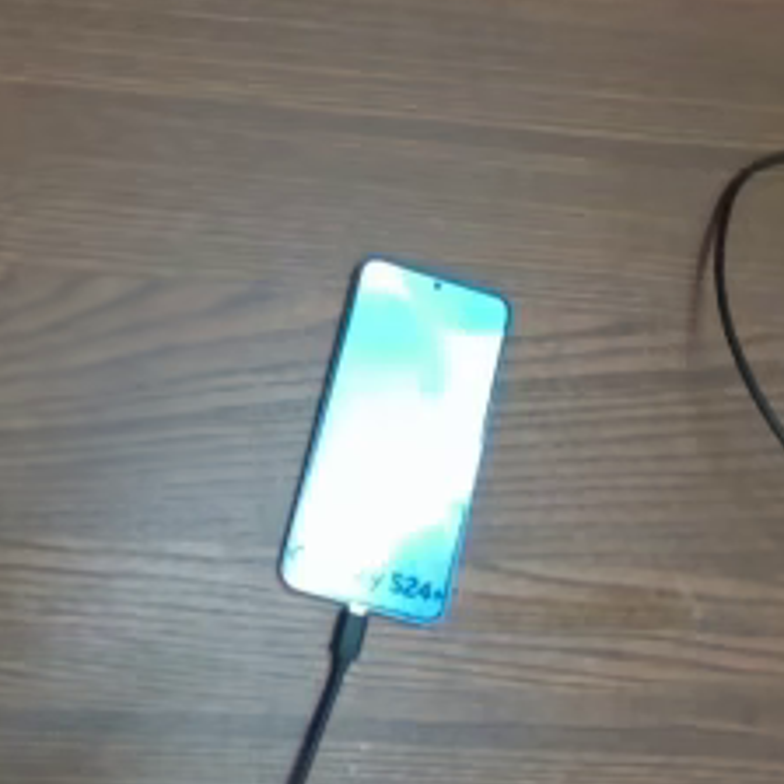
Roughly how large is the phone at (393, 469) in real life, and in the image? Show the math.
Real size ≈ 15.7 cm
Edges: (357, 608), (444, 280)
Apparent size = √((444 - 357)² + (608 - 280)²) = 339 px
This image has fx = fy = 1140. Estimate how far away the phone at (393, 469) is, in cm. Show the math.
Distance = focal length · real size / apparent size = 1140 · 15.7 / 339 = 52.8 cm
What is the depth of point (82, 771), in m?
0.477
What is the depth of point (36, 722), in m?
0.477
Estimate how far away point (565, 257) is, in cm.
55.2
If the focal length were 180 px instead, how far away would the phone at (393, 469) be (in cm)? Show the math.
Distance = focal length · real size / apparent size = 180 · 15.7 / 339 = 8.3 cm
